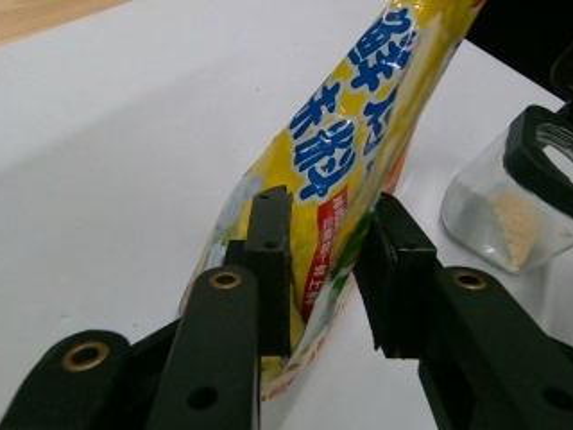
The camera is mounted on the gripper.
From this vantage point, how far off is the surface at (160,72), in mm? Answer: It's about 279 mm away.
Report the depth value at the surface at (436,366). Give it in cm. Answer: Close to 7 cm.
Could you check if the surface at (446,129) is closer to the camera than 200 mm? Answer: No
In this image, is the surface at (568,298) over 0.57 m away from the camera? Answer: No
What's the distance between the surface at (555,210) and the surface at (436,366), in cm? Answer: They're about 20 cm apart.
